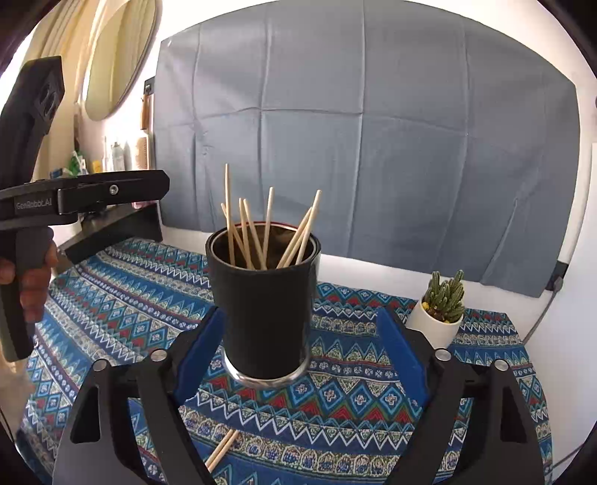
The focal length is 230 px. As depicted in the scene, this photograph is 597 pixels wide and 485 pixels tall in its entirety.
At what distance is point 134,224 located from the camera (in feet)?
1.839

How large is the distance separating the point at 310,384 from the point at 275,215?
364 mm

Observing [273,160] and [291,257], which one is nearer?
[291,257]

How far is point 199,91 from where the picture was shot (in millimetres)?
432

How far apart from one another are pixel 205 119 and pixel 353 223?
16.72 inches

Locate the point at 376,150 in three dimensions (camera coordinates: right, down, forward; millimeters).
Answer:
(146, -181, 384)

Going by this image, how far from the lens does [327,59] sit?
333 mm

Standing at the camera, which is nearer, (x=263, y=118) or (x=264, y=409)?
(x=264, y=409)

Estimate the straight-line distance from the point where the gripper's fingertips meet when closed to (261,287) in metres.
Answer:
0.051

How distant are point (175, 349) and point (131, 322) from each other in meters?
0.317

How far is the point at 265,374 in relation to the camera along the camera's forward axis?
0.747 feet

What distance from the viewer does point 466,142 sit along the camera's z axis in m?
0.313

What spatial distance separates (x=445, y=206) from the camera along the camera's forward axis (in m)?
0.379

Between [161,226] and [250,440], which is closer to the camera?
[250,440]

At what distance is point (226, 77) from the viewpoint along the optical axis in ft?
1.313

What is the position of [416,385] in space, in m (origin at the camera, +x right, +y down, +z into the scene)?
(0.043, 0.049, 0.064)

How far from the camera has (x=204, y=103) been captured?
1.452 feet

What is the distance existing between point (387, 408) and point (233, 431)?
0.565 ft

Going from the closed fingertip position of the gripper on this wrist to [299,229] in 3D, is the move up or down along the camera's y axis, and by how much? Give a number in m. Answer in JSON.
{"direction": "up", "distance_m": 0.055}

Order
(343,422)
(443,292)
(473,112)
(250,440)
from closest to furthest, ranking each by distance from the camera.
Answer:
(250,440)
(343,422)
(443,292)
(473,112)

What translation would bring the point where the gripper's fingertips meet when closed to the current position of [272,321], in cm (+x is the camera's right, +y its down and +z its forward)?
(-2.2, 2.6, 6.1)

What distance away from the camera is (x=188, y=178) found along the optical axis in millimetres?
548

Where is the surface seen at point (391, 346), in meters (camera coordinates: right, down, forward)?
(0.042, 0.045, 0.092)

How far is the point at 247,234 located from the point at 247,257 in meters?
0.024

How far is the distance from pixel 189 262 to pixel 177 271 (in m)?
0.037

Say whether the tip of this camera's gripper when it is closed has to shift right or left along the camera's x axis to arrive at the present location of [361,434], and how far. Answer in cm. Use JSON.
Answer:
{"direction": "right", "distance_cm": 6.6}

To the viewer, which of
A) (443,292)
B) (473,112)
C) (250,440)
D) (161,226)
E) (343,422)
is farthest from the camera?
(161,226)
